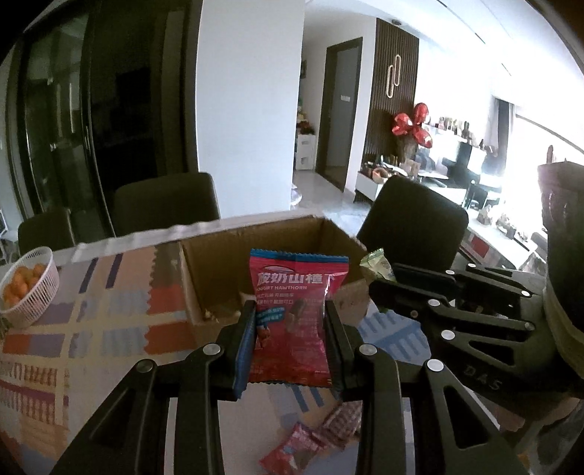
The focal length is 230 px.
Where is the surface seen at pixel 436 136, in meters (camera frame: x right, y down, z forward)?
(2.121, -1.503, 2.628)

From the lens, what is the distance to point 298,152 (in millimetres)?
3496

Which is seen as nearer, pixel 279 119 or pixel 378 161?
pixel 279 119

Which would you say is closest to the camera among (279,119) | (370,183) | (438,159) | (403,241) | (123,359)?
(123,359)

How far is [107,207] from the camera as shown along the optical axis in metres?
1.242

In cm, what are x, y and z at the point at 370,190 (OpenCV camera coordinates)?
(85.0, -52.0, 234.7)

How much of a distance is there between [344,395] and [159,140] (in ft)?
5.368

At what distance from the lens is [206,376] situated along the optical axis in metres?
0.062

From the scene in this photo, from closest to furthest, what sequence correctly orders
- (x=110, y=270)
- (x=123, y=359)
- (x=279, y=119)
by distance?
(x=123, y=359), (x=110, y=270), (x=279, y=119)

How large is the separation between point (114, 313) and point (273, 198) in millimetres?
1301

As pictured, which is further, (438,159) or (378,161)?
(438,159)

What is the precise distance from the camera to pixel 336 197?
2813mm

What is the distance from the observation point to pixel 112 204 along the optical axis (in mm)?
1251

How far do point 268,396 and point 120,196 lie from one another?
2.420ft

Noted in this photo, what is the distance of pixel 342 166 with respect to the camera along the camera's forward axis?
10.381 ft

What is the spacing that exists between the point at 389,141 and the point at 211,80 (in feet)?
7.094

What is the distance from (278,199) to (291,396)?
1.392m

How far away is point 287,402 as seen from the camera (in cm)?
25.2

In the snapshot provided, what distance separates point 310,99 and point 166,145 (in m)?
2.962

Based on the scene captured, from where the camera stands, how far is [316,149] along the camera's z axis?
3.514 meters

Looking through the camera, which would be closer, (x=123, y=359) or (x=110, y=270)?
(x=123, y=359)

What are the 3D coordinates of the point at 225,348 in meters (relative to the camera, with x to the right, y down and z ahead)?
(-0.026, 0.043, 0.079)

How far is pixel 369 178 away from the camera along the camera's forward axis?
2308 millimetres
